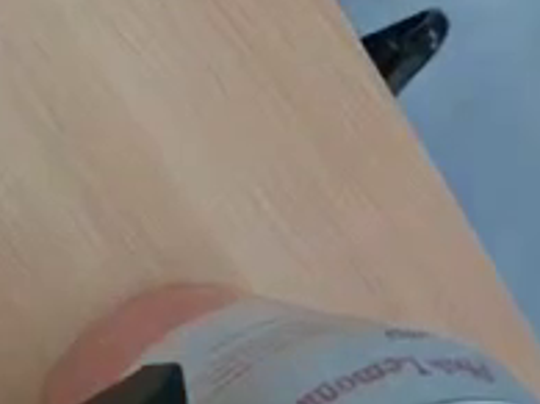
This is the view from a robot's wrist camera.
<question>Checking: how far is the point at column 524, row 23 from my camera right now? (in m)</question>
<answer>~1.430 m</answer>
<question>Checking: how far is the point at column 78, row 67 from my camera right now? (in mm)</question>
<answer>~208 mm</answer>
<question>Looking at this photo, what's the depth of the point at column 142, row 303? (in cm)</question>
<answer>~20.7 cm</answer>
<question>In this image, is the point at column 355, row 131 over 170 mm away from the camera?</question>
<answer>yep</answer>
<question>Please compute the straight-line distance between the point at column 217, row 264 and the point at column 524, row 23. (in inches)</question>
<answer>~51.9 in</answer>
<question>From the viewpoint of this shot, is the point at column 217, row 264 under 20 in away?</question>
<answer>yep</answer>
